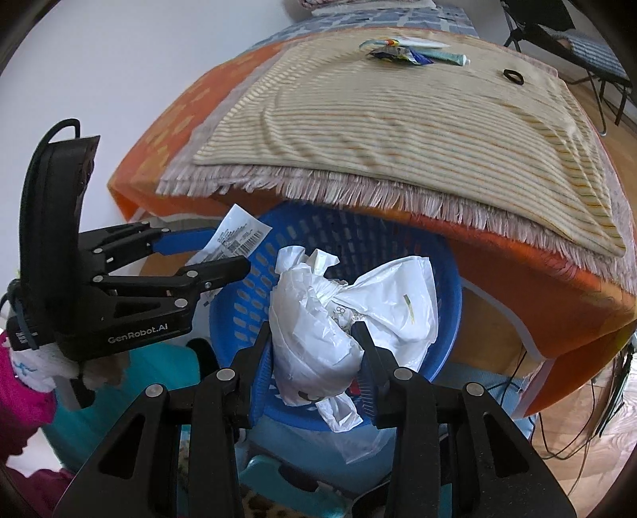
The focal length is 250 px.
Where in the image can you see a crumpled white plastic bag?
(343, 315)

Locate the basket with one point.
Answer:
(354, 240)

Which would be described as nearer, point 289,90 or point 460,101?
point 460,101

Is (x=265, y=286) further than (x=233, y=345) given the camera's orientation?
Yes

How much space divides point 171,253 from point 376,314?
0.524 ft

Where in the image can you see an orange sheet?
(548,303)

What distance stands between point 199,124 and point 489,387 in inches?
28.22

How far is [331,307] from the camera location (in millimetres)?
120

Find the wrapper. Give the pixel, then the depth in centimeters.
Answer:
(236, 236), 19.2 centimeters

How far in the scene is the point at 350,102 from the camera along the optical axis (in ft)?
0.752

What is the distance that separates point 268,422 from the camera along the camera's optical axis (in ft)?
1.309

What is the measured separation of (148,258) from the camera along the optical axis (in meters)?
0.755

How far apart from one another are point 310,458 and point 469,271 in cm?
40.8

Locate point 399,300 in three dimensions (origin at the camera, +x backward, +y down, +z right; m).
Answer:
(-0.141, 0.022, 0.052)

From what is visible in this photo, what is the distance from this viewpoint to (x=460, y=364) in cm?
34.6

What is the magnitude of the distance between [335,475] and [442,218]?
0.445 m

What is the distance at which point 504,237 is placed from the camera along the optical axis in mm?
136

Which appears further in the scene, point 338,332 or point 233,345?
point 233,345

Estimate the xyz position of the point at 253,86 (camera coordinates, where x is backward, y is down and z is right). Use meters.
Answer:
(-0.334, -0.310, -0.105)

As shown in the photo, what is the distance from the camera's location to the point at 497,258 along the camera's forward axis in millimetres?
176

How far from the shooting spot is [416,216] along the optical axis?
0.164 metres
